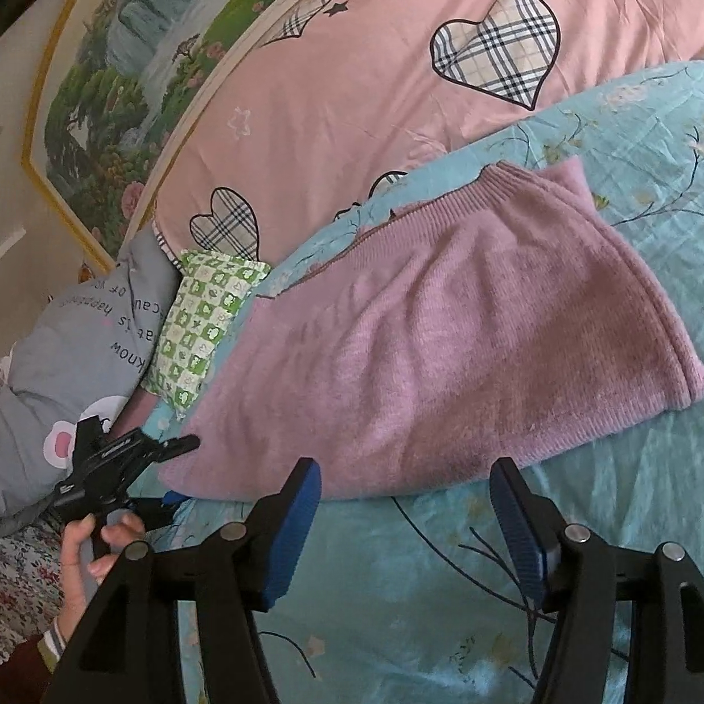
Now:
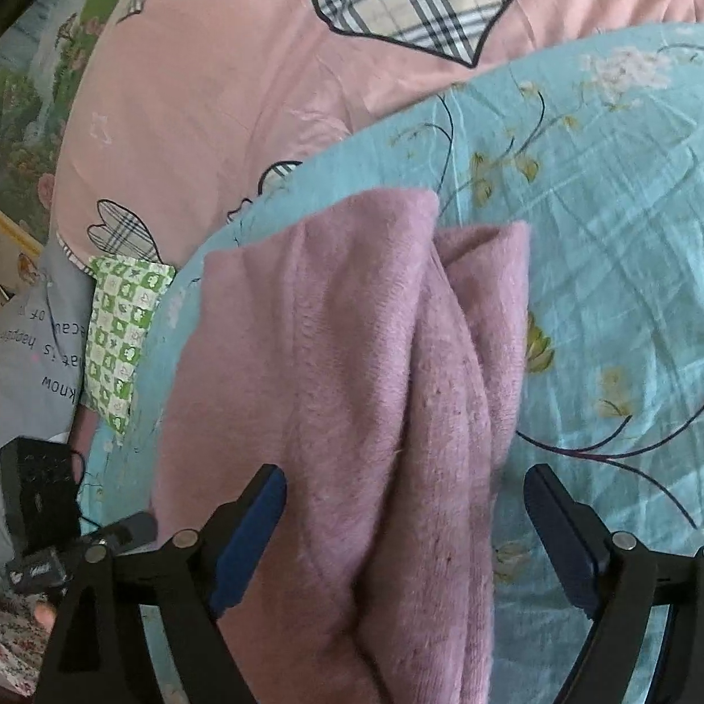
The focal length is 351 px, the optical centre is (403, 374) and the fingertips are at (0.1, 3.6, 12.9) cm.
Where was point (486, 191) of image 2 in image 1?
[556, 158]
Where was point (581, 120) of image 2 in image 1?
[600, 121]
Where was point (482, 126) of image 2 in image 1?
[546, 133]
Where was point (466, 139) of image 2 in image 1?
[537, 140]
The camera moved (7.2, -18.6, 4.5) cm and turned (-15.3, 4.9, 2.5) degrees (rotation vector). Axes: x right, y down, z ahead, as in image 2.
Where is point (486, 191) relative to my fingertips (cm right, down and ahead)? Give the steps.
In image 1: (556, 158)
Lens distortion: too large to triangulate
Depth by eye ≈ 17.8 cm
Right of the camera ≈ 4.8 cm
Down from the camera ≈ -10.5 cm
From the fingertips = (right, down, depth) − fingertips = (4.8, -10.5, 17.8) − (0.1, 3.6, 12.9) = (4.7, -14.1, 4.9) cm
Would closing now pinch that exact spot? no
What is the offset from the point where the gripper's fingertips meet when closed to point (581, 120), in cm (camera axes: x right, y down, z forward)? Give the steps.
In image 1: (600, 121)
Lens distortion: too large to triangulate
Depth by eye ≈ 14.3 cm
Right of the camera ≈ 10.3 cm
Down from the camera ≈ -14.7 cm
From the fingertips = (right, down, depth) − fingertips = (10.3, -14.7, 14.3) − (0.1, 3.6, 12.9) = (10.2, -18.3, 1.4) cm
Would closing now pinch that exact spot? no
